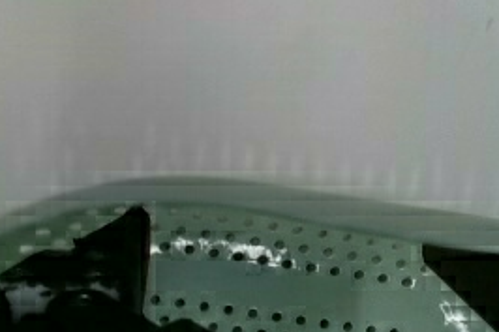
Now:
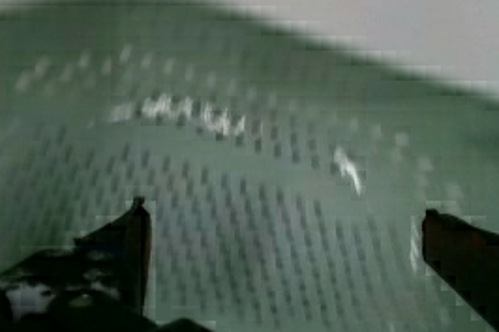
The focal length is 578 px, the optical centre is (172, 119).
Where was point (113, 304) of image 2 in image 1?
on the gripper
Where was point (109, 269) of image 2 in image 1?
on the gripper
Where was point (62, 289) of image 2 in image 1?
on the gripper
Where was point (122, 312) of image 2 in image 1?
on the gripper
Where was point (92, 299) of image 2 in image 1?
on the gripper
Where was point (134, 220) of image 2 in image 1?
on the gripper
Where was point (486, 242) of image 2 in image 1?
on the gripper
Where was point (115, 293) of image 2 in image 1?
on the gripper
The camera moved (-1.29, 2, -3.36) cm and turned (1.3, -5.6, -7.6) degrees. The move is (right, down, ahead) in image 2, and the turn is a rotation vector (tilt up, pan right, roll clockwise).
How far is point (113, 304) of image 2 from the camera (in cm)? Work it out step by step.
Same point in image 1: it moves with the camera, so can't triangulate
Estimated depth ≈ 10.0 cm
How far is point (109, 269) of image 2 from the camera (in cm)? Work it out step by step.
Same point in image 1: it moves with the camera, so can't triangulate
Estimated depth ≈ 11.6 cm
